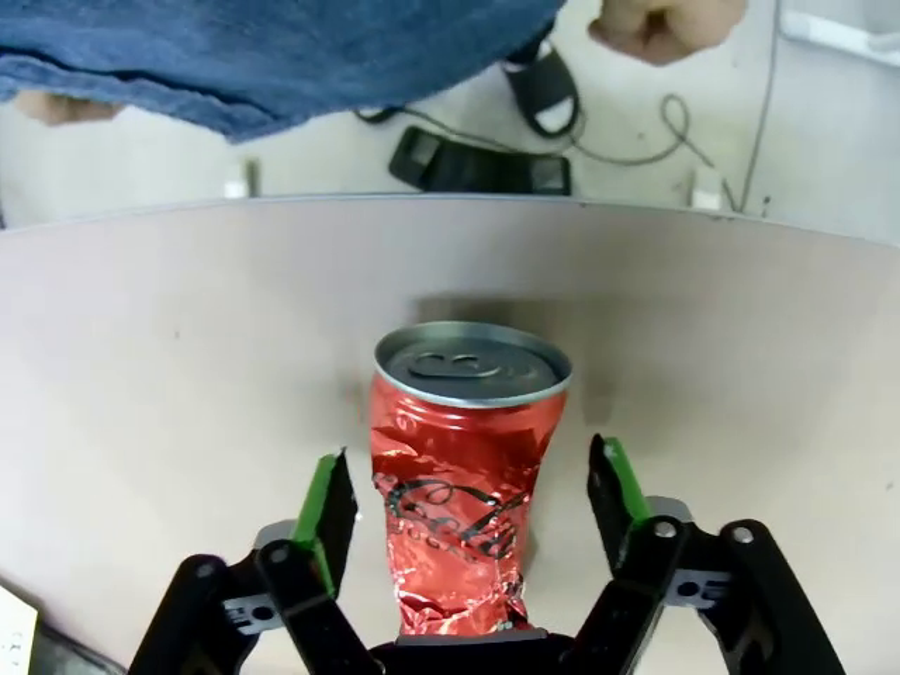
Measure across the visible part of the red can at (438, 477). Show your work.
Actual span ≈ 4.1 cm
Edge pixels: (374, 473), (533, 485)
Span in pixels = √((533 − 374)² + (485 − 473)²) = 159 px
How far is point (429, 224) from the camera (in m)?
0.15
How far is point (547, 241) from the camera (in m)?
0.14
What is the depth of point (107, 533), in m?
0.27
